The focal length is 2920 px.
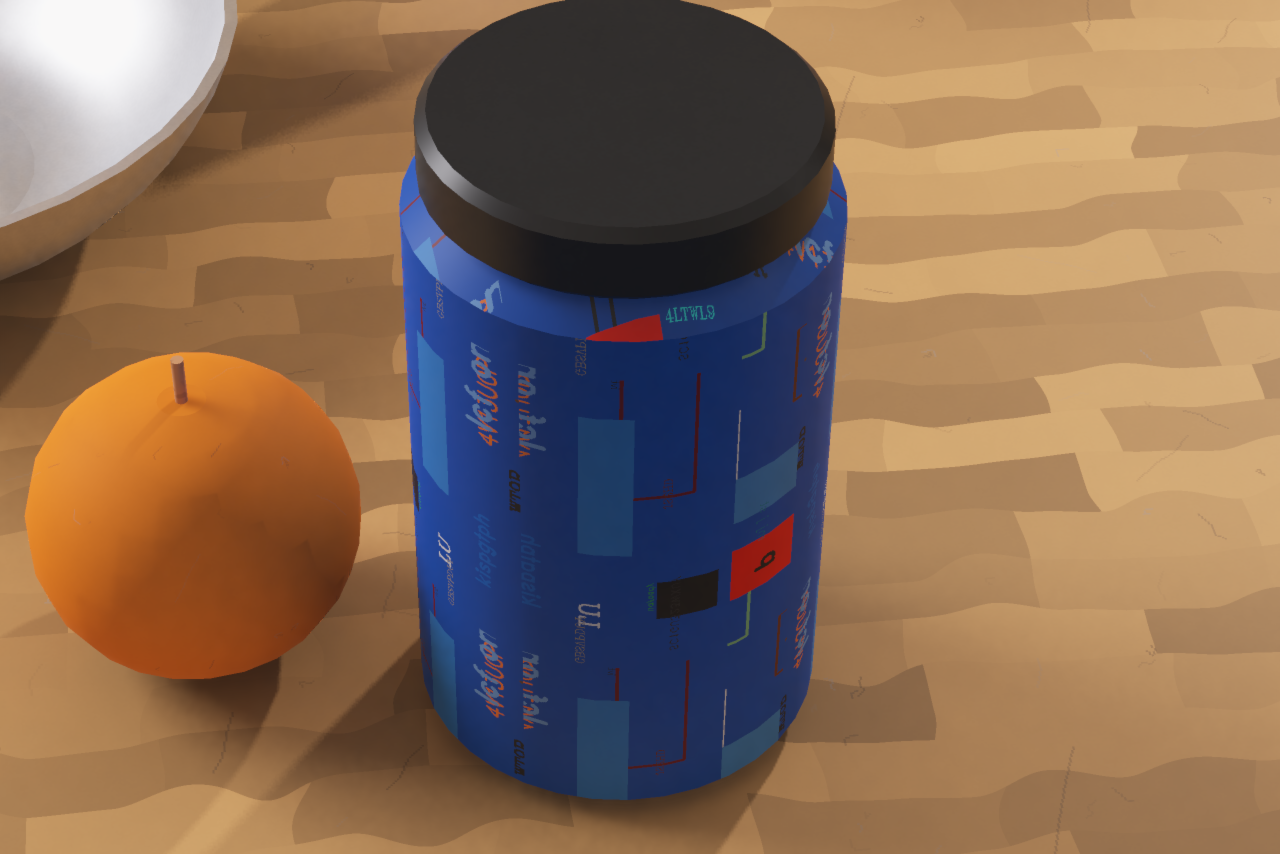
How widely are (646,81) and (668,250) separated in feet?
0.141

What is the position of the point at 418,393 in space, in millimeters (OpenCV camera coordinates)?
(-40, -6, 525)

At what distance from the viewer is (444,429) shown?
52.0 cm

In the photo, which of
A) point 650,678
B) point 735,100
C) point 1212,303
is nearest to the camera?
point 735,100

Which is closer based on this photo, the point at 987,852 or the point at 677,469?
the point at 677,469

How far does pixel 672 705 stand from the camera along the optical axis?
0.546m

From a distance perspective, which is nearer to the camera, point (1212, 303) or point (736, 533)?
point (736, 533)

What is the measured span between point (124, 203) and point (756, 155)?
0.712ft

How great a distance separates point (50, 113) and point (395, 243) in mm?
99

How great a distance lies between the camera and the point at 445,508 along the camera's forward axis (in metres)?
0.533

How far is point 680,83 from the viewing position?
0.507 m

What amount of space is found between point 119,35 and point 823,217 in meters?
0.285

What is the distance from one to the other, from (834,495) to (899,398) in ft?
0.119

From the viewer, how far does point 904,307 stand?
0.685 meters

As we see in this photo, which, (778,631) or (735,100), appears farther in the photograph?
(778,631)

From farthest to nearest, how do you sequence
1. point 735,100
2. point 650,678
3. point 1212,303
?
point 1212,303 → point 650,678 → point 735,100

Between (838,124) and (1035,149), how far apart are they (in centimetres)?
5.0

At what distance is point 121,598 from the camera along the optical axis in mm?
556

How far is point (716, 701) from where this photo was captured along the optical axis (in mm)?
550

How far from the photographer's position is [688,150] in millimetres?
493

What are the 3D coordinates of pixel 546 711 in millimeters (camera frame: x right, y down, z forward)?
(-18, 53, 549)

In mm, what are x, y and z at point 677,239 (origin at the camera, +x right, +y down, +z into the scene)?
(6, -31, 477)

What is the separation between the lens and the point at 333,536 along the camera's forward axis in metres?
0.569
